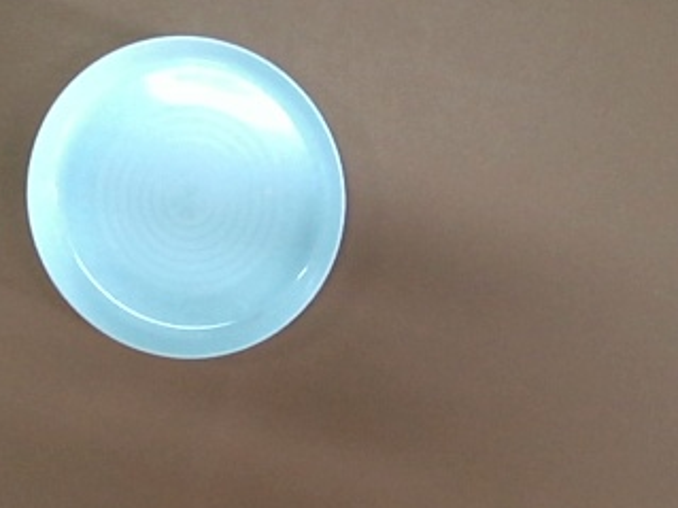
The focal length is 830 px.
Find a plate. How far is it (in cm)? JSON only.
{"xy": [183, 177], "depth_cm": 48.8}
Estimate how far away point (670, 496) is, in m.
0.52
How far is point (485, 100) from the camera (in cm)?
47.3
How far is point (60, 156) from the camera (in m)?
0.48
